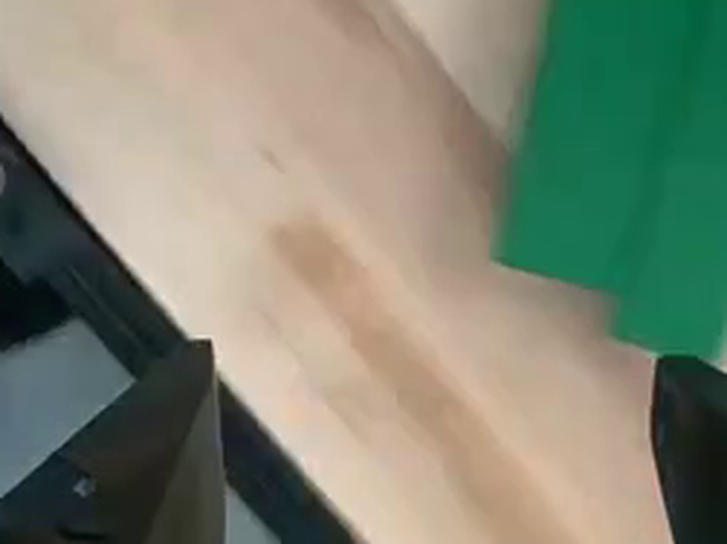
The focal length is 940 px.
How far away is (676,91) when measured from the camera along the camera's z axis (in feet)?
0.522

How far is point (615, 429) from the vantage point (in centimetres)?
20.8

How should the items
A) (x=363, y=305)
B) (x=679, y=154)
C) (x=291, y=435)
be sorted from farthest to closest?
(x=291, y=435) > (x=363, y=305) > (x=679, y=154)

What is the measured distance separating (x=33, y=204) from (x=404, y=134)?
94 mm

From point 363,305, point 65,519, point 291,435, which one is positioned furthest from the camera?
point 291,435

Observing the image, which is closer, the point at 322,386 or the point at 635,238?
the point at 635,238

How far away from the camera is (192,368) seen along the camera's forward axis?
101 mm

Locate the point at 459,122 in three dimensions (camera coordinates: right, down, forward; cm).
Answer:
(2.0, -3.0, 18.9)

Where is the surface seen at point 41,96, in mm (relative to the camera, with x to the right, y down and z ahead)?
(-74, -40, 219)

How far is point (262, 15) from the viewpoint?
7.60 inches

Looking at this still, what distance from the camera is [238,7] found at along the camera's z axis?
0.636ft

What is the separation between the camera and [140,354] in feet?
0.797

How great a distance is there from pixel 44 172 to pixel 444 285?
0.328 feet

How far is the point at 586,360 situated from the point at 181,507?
0.140m

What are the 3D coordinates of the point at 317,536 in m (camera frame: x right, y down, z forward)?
(-0.012, 0.069, 0.251)

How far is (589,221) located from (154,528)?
4.86 inches

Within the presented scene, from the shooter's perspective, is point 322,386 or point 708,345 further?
point 322,386

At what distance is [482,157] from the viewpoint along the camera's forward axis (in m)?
0.190

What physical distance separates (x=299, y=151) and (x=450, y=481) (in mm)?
88

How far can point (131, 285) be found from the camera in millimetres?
234

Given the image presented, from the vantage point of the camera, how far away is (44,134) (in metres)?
0.223

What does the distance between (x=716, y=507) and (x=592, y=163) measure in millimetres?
93

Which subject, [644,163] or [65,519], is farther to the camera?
[644,163]
